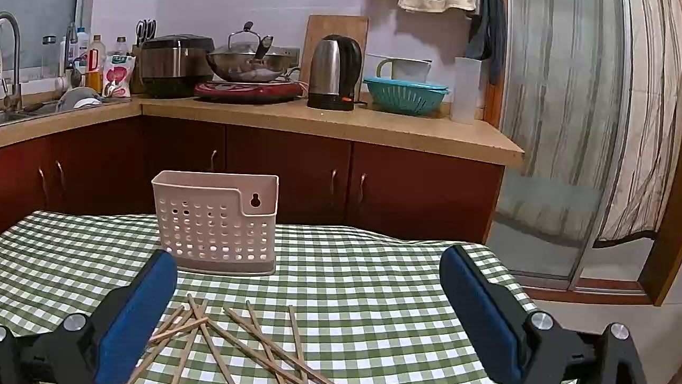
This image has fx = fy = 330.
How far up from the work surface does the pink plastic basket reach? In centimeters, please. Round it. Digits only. 14
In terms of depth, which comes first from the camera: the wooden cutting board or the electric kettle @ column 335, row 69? electric kettle
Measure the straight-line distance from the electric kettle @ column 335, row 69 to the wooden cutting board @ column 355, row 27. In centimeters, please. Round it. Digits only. 38
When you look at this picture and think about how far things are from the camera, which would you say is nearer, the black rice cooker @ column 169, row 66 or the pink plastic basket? pink plastic basket
